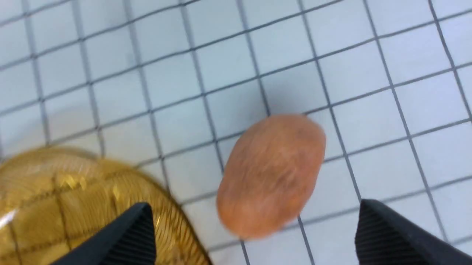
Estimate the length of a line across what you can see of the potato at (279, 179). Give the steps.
Actual size ≈ 5.7 cm
Edge pixels: (227, 162), (313, 190)
Size in pixels = √((313 − 227)² + (190 − 162)²) = 90 px
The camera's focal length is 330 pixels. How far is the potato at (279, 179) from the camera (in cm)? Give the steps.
Depth = focal length × actual size ÷ size in pixels = 330 × 5.7 ÷ 90 = 20.9 cm
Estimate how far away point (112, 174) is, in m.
0.27
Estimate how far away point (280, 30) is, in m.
0.27
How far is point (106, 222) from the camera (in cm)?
26.4
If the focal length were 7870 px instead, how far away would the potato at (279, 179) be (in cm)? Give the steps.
Depth = focal length × actual size ÷ size in pixels = 7870 × 5.7 ÷ 90 = 498.4 cm
